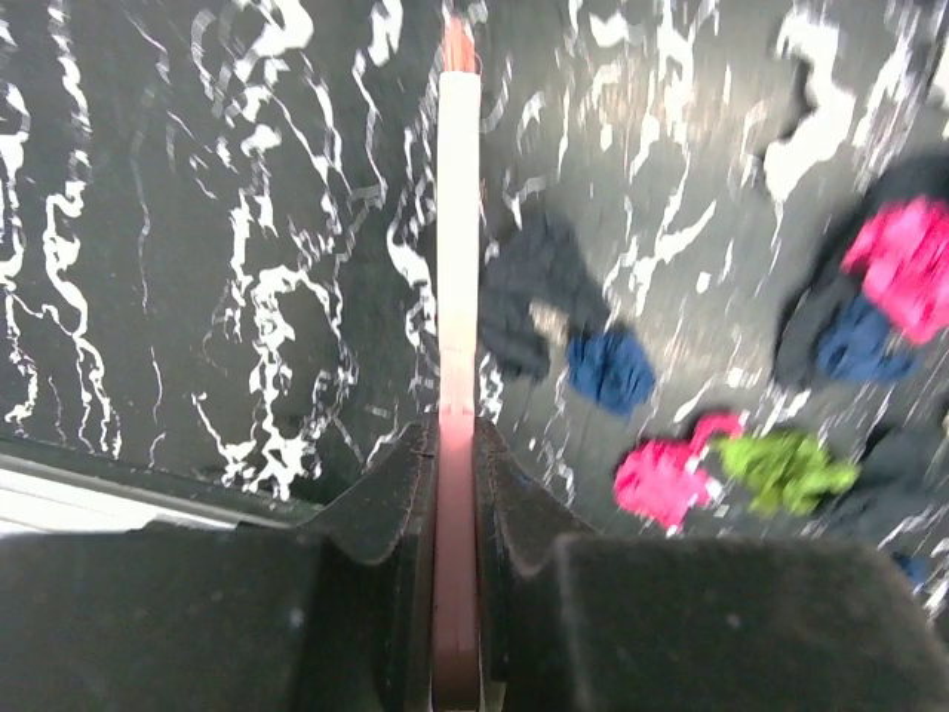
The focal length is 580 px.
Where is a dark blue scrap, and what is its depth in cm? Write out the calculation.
Pixel: (611, 371)
Edges: (605, 332), (617, 415)
Size in pixels = √((617 − 605)² + (415 − 332)²) = 84 px
Physical size ≈ 4.6 cm
Distance from the camera = focal length × physical size ÷ size in pixels = 580 × 4.6 ÷ 84 = 31.8 cm
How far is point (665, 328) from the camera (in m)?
0.317
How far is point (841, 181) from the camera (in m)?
0.281
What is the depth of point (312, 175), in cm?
31.7
